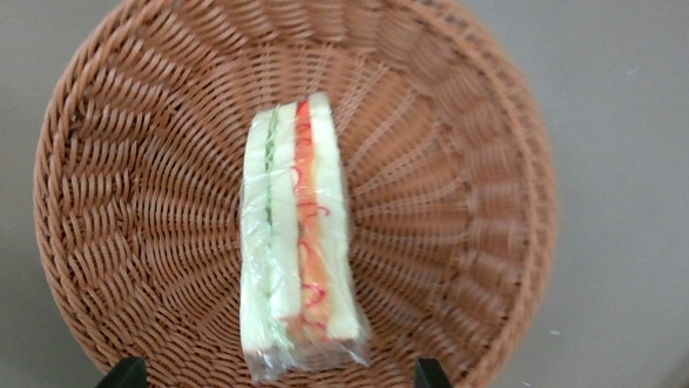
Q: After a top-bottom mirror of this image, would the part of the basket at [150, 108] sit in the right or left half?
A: left
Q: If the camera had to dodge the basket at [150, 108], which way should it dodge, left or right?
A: right
